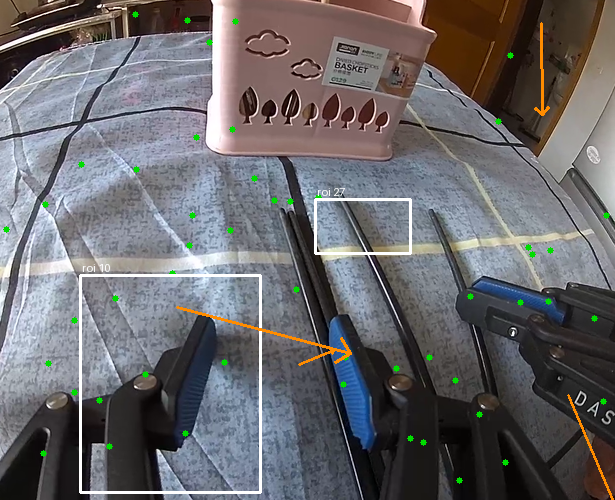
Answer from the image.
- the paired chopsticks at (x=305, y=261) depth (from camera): 6 inches.
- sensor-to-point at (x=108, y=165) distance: 7 inches.
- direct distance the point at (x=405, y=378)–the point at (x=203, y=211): 5 inches.
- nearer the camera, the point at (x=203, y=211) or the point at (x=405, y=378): The point at (x=405, y=378).
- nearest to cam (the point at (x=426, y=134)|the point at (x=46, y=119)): The point at (x=46, y=119).
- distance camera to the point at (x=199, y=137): 8 inches.
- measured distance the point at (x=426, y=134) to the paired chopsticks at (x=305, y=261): 8 inches.
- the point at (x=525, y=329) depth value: 4 inches.
